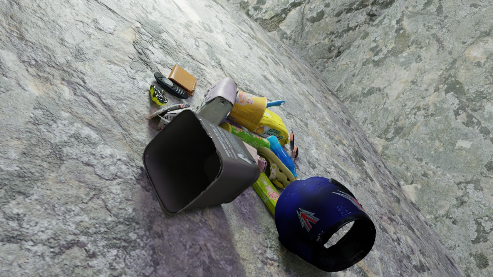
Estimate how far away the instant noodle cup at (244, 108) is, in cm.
127.6
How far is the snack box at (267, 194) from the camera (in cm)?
116.6
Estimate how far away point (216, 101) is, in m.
1.169
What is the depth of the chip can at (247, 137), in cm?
125.5
